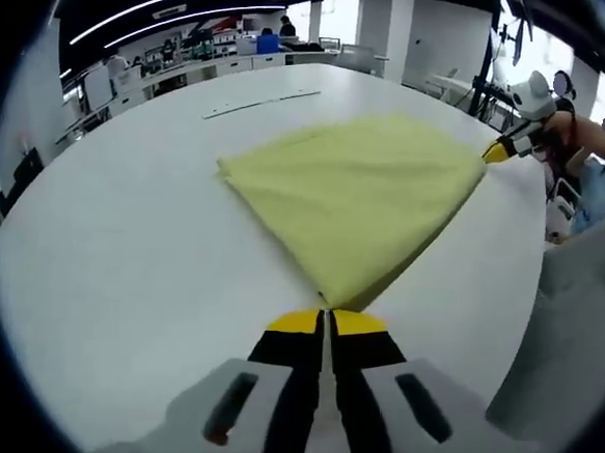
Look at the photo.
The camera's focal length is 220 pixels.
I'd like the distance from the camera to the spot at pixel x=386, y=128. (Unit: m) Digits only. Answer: 0.315
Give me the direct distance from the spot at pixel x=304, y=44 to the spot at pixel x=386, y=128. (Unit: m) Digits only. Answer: 2.646
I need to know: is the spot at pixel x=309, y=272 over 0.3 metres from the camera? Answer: No
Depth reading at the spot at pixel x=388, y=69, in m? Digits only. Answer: 3.132
